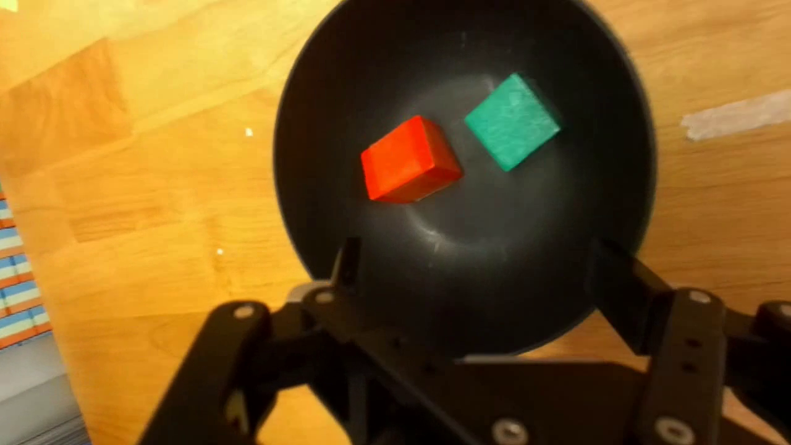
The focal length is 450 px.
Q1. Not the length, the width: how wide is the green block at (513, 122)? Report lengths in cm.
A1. 3.4 cm

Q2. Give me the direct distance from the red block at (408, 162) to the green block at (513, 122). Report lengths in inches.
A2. 2.2 in

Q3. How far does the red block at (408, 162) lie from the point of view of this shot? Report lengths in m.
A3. 0.228 m

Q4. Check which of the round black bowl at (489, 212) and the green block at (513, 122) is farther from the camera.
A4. The round black bowl

